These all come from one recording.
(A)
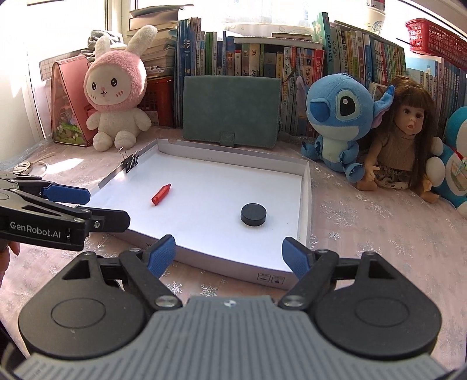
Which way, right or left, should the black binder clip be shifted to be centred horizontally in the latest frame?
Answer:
Right.
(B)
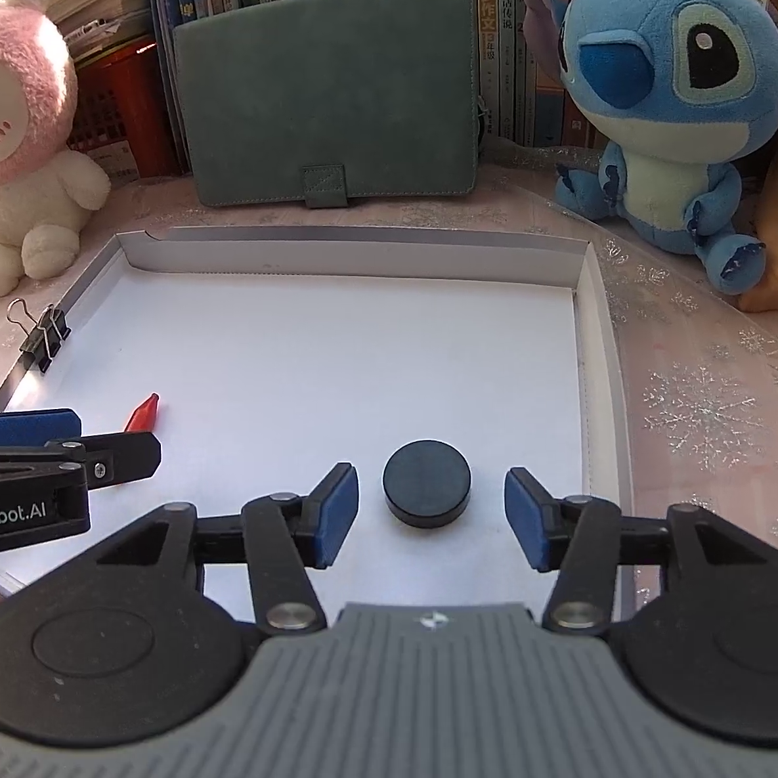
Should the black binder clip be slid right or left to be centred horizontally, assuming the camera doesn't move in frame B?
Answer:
Right.
